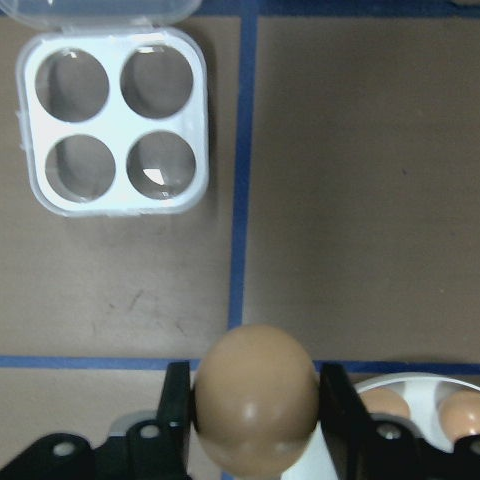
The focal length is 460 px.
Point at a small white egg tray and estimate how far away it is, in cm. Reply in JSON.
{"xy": [117, 125], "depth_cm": 25.5}
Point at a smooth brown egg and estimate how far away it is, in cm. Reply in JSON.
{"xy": [381, 400], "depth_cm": 30.5}
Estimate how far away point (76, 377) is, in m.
0.335
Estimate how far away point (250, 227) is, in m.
0.302
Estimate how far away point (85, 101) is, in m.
0.273
